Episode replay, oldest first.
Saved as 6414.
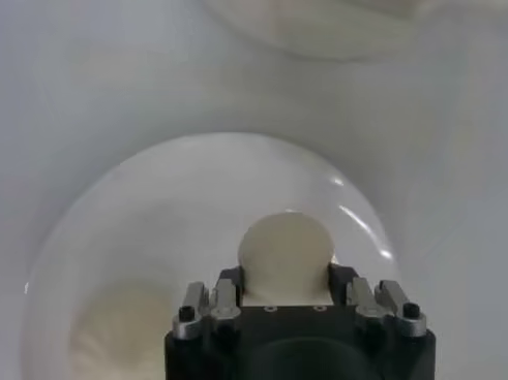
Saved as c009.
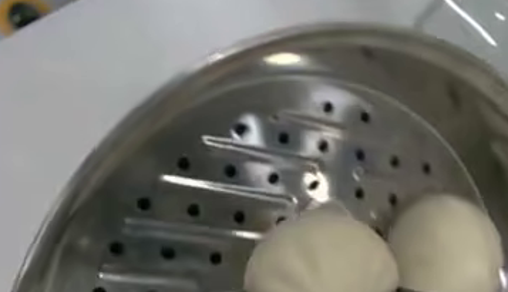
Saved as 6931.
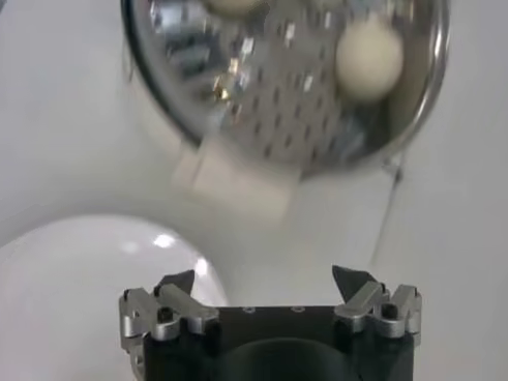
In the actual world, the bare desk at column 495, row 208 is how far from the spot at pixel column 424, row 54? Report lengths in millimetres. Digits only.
485
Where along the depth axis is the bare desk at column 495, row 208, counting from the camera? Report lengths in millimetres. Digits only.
679
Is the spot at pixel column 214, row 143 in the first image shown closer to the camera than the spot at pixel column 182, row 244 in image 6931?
yep
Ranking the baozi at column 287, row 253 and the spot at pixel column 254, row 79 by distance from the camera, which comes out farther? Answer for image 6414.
spot at pixel column 254, row 79
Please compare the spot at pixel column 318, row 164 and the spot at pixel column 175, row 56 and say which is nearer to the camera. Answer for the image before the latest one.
spot at pixel column 318, row 164
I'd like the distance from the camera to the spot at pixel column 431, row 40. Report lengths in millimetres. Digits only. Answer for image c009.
209
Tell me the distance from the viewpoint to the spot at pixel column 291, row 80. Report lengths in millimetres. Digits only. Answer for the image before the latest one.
265
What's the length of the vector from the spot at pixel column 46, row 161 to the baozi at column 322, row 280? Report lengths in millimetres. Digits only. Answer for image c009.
247
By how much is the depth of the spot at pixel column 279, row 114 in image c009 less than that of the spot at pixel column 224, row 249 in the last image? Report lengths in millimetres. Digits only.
204
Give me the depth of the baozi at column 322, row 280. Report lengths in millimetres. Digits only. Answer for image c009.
211
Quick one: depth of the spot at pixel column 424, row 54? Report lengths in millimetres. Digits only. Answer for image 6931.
347
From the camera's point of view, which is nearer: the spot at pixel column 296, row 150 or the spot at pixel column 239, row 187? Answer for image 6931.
spot at pixel column 239, row 187
